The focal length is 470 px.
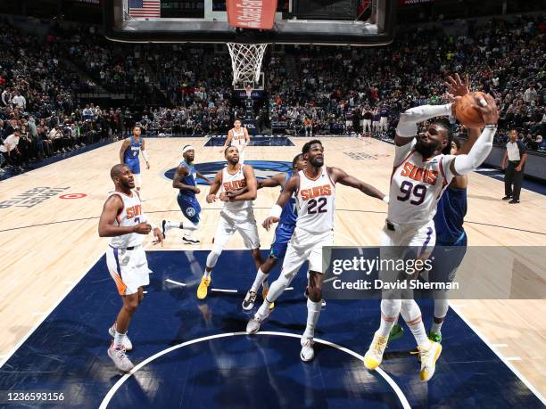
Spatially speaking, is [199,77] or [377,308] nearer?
[377,308]

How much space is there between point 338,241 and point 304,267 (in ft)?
4.06

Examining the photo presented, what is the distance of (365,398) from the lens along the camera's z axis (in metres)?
3.93

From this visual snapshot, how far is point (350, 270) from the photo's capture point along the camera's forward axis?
6277mm

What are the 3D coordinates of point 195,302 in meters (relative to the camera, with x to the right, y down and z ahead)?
(-0.93, 1.18, 5.68)

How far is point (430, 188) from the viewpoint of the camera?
386cm

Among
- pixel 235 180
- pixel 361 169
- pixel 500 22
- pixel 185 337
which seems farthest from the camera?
pixel 500 22

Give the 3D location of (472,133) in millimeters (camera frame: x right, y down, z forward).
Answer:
(1754, -628, 4156)

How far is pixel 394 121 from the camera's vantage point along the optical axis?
24.8m

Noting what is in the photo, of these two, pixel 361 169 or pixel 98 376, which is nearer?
pixel 98 376

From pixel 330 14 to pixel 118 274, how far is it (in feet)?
23.1

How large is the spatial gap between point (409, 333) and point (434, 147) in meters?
2.20

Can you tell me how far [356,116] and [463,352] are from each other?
78.3 ft

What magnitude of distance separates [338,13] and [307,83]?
74.9ft

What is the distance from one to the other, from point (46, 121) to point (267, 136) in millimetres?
10879

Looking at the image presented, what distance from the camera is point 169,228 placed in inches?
301

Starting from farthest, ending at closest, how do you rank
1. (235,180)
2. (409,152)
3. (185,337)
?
(235,180)
(185,337)
(409,152)

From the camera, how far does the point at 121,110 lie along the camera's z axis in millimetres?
27984

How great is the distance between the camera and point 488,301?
19.0 feet

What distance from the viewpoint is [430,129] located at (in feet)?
12.6

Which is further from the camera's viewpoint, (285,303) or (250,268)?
(250,268)

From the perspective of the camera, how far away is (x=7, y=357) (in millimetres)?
4480

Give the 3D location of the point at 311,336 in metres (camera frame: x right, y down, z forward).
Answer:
(0.37, 1.27, 4.53)
